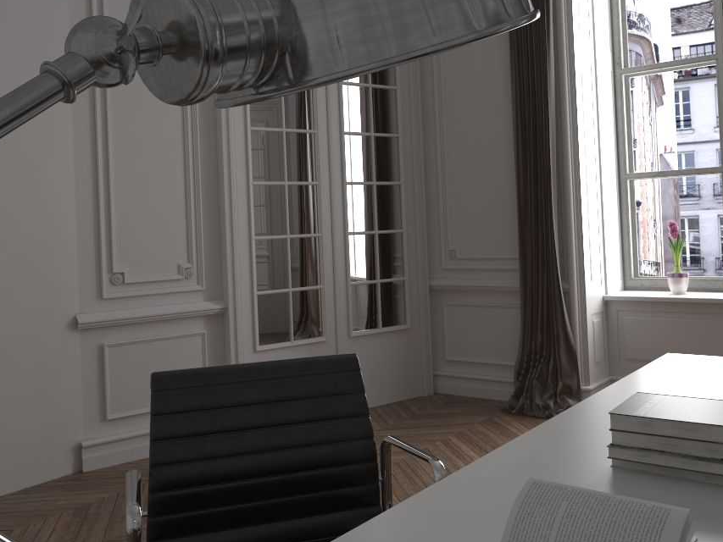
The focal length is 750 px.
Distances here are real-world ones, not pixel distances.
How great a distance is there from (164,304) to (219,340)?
411 mm

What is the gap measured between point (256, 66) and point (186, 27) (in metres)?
0.05

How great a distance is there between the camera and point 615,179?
5.18 meters

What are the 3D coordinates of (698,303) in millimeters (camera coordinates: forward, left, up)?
(4661, -2091, -200)

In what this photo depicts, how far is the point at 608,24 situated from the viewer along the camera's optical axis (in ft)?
16.8

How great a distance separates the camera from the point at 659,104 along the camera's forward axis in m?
7.62

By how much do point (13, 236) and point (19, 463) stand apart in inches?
43.8

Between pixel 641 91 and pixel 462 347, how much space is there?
4.04 m

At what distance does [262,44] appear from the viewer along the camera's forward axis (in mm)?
396

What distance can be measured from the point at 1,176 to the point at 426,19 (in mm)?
3711

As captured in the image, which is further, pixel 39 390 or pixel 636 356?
pixel 636 356

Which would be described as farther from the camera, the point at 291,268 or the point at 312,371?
the point at 291,268

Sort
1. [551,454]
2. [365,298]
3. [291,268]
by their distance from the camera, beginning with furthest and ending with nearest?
1. [365,298]
2. [291,268]
3. [551,454]

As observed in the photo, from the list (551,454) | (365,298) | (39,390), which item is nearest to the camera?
(551,454)

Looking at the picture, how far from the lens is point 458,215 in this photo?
17.2 feet

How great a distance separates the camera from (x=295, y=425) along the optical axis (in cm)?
169

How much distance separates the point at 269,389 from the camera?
5.57ft

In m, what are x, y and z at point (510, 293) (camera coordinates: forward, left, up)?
(5.06, -1.00, -0.15)

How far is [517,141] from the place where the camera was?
4.80 m

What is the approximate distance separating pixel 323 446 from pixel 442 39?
55.1 inches

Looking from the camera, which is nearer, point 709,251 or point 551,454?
point 551,454

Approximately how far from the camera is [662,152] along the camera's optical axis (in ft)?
25.1

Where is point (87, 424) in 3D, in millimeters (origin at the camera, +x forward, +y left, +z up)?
(4037, 1444, -807)
